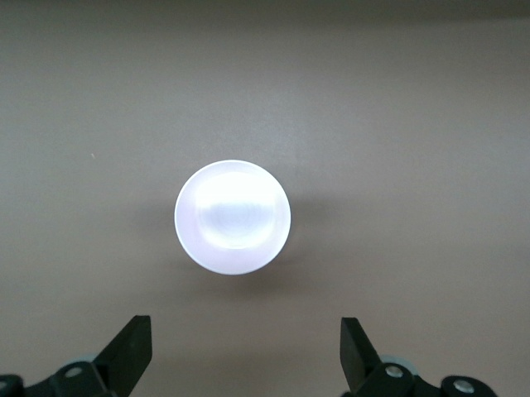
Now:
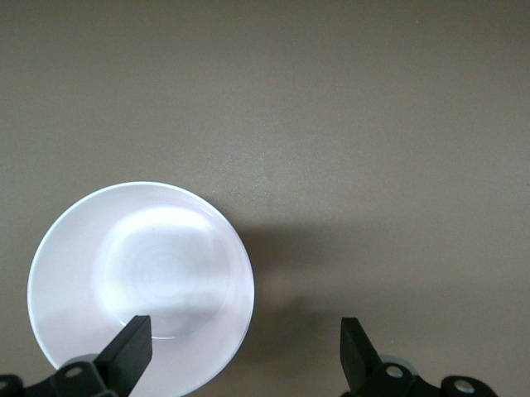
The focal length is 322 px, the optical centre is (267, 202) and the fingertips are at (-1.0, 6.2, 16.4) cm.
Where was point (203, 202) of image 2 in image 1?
[265, 172]
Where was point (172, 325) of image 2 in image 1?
[238, 248]
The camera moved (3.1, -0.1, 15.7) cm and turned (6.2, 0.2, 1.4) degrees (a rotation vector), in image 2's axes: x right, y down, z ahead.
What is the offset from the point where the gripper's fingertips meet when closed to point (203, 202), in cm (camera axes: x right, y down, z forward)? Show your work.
In image 1: (265, 172)
Lens distortion: small
Corrected for the turn = (265, 172) rotated by (-6.2, -0.2, -1.4) degrees = (264, 207)
Shift in x = 264 - 203 = 61 px
Pixels from centre = 264 - 267 = -3 px
Depth = (focal length * move right - pixels from centre * move ahead) / shift = (322 * 3.1 - (-3) * 15.7) / 61 = (998.2 - (-47.1)) / 61 = 1045.3 / 61 = 17.1 cm
Right of the camera = (x - centre x) * depth / focal length = (203 - 267) * 17.1 / 322 = -3.4 cm
Down from the camera = (y - centre y) * depth / focal length = (202 - 202) * 17.1 / 322 = 0.0 cm
From the fingertips = (right, down, depth) - fingertips = (-3.4, 0.0, 17.1) - (-1.0, 6.2, 16.4) = (-2.4, -6.2, 0.7) cm
Between the fingers? no
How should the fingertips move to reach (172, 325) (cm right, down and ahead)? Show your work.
In image 1: (238, 248)
Lens distortion: small
Corrected for the turn = (238, 248) rotated by (-6.2, -0.2, -1.4) degrees = (238, 285)
Shift in x = 238 - 172 = 66 px
Pixels from centre = 238 - 267 = -29 px
Depth = (focal length * move right - pixels from centre * move ahead) / shift = (322 * 3.1 - (-29) * 15.7) / 66 = (998.2 - (-455.3)) / 66 = 1453.5 / 66 = 22.0 cm
Right of the camera = (x - centre x) * depth / focal length = (172 - 267) * 22.0 / 322 = -6.5 cm
Down from the camera = (y - centre y) * depth / focal length = (325 - 202) * 22.0 / 322 = 8.4 cm
From the fingertips = (right, down, depth) - fingertips = (-6.5, 8.4, 22.0) - (-1.0, 6.2, 16.4) = (-5.5, 2.2, 5.6) cm
Between the fingers? no
